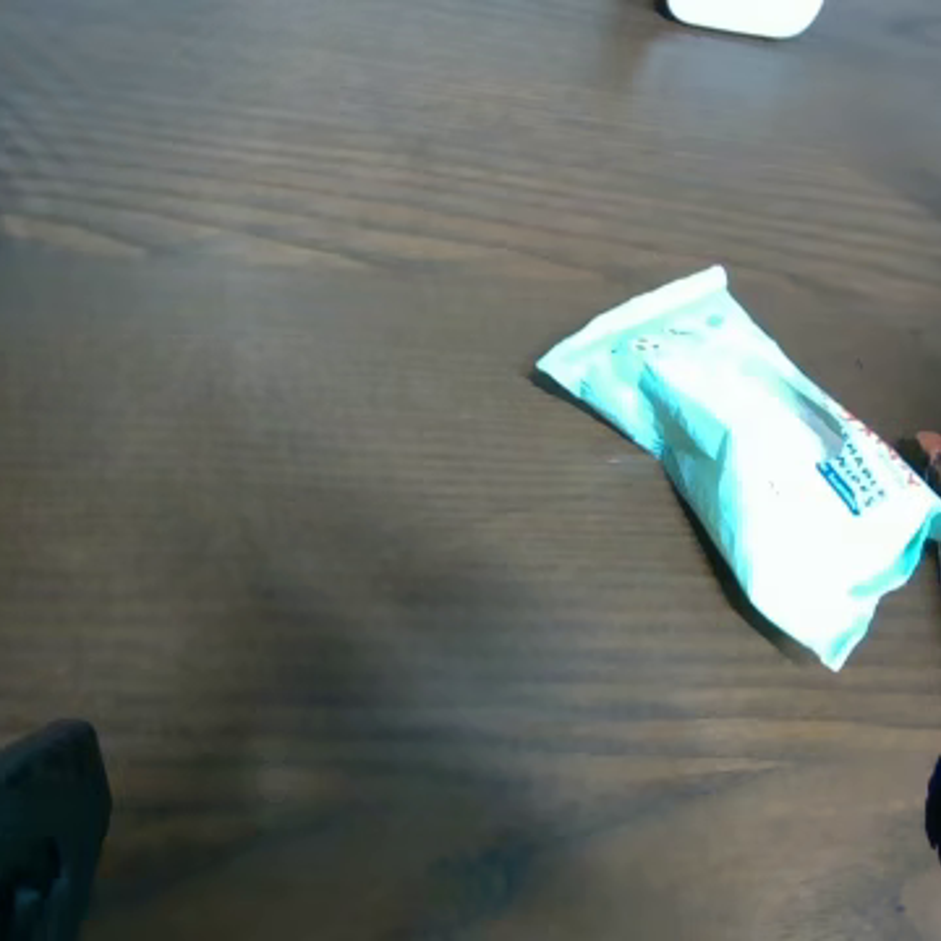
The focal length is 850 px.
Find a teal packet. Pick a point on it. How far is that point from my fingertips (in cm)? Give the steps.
Where the fingertips would meet: at (503, 772), depth ≈ 9.5 cm
Teal packet: at (824, 513), depth ≈ 22.9 cm
Ahead = object depth - fingertip depth = 22.9 - 9.5 = 13.4 cm
Right of the fingertips ≈ 8.5 cm
Down from the fingertips ≈ -2.2 cm
Straight-line distance = √(ahead² + right² + down²) = √(13.4² + 8.5² + (-2.2)²) = 16.0 cm
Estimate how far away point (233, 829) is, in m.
0.184
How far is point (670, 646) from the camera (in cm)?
23.2
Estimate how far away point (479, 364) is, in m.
0.278
